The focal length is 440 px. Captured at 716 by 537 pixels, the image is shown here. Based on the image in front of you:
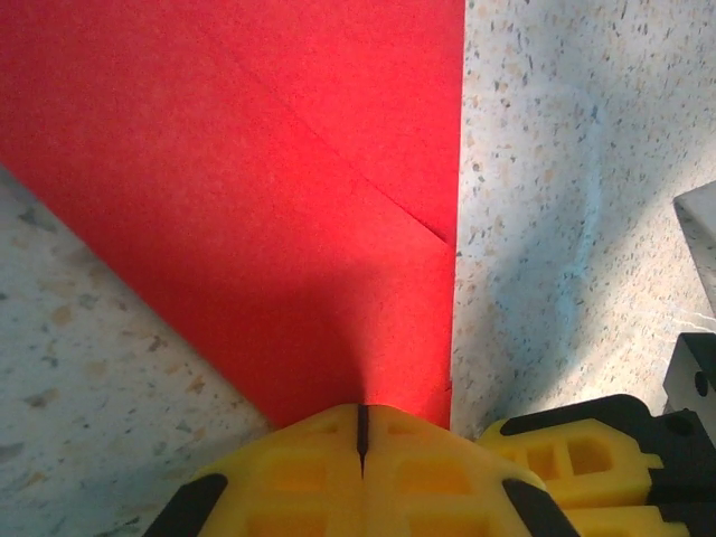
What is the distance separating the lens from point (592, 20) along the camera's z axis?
0.11 metres

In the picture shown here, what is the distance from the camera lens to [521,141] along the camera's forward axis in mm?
107

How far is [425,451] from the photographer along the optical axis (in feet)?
0.23

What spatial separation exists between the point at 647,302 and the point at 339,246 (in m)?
0.21

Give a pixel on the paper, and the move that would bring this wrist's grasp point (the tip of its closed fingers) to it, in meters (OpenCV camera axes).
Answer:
[225,200], offset (-0.020, -0.044, -0.031)

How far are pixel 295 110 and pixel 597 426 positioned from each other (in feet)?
0.36

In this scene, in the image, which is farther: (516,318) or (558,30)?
(516,318)

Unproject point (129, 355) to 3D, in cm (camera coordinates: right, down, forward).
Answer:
(-3.2, 1.2, 6.0)

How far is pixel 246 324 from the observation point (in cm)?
7.0

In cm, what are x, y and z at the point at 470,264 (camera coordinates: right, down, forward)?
(2.8, -0.1, 10.8)

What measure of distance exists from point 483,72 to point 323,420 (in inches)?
3.07

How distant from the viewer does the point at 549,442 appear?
0.12 metres

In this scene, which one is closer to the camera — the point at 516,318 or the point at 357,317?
the point at 357,317

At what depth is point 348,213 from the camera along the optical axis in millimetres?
77

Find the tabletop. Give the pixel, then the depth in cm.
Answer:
(559, 168), 12.3 cm

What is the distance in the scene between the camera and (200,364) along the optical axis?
0.07m

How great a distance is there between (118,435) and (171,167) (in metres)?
0.04

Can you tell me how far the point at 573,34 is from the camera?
0.11 meters

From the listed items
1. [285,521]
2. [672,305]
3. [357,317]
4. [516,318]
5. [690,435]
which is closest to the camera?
[285,521]
